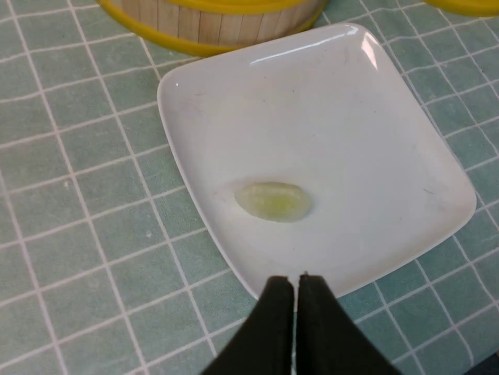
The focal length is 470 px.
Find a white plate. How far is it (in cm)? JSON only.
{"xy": [292, 111], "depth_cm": 43.9}
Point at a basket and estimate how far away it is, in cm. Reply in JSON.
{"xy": [202, 27], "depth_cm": 40.9}
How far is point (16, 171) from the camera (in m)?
0.360
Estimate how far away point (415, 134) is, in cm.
45.7
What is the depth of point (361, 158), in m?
0.439
